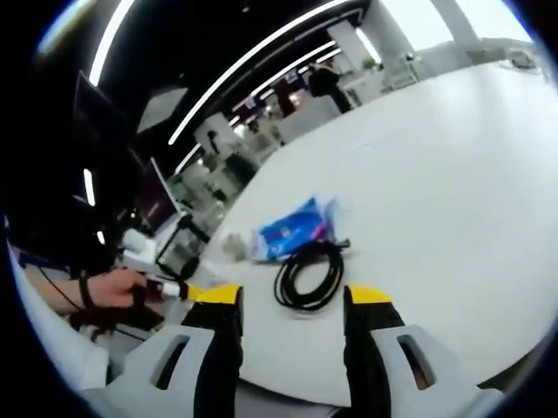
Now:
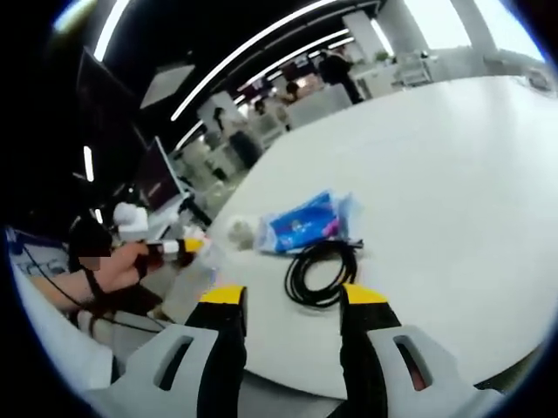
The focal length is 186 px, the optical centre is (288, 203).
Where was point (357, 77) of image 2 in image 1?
[347, 88]
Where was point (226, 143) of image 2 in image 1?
[223, 164]
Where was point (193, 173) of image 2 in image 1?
[194, 196]
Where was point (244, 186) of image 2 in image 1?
[240, 202]
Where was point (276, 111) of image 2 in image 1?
[271, 128]
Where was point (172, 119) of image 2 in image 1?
[169, 143]
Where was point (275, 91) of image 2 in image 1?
[269, 109]
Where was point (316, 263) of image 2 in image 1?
[304, 267]
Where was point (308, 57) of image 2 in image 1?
[297, 72]
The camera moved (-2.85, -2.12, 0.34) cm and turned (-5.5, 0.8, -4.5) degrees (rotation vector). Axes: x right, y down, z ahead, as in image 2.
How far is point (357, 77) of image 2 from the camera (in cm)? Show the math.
Same point in image 1: (347, 88)
Lens distortion: too large to triangulate
Depth by eye ≈ 233.8 cm
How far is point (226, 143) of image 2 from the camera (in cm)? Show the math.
Same point in image 1: (223, 164)
Lens distortion: too large to triangulate
Depth by eye ≈ 372.6 cm
